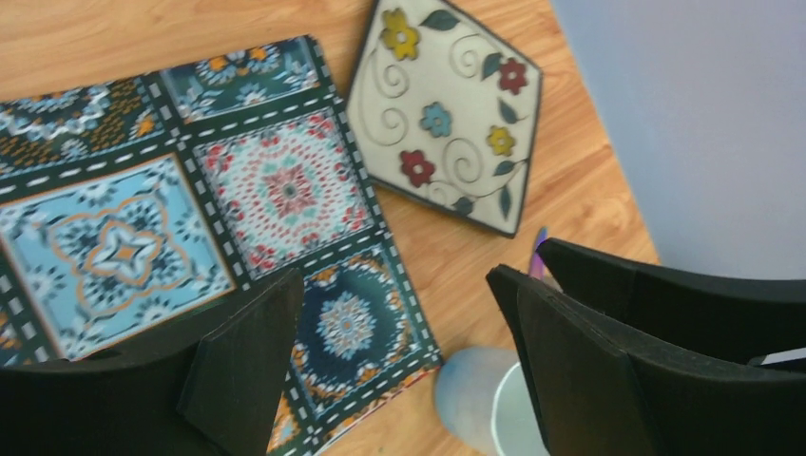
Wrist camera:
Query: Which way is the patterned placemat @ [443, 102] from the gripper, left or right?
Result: right
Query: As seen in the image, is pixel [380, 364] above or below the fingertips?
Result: below
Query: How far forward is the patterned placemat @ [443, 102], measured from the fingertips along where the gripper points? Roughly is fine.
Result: 277 mm
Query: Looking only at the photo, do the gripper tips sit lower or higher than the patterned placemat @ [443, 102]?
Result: lower
